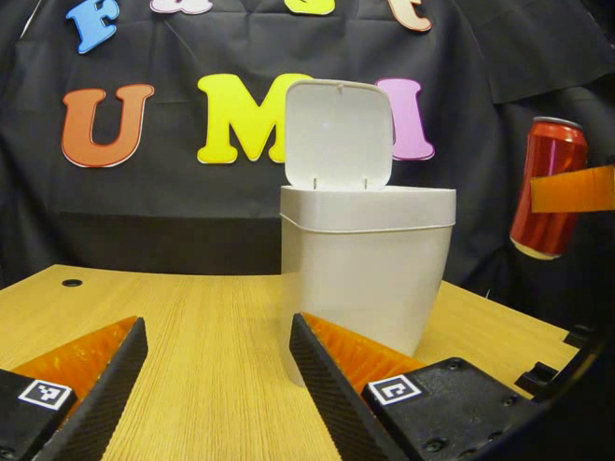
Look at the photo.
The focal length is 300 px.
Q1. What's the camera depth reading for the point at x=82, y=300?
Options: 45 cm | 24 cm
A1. 45 cm

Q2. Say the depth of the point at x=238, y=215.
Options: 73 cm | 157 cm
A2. 73 cm

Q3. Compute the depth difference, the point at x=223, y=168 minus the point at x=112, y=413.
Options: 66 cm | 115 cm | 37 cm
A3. 66 cm

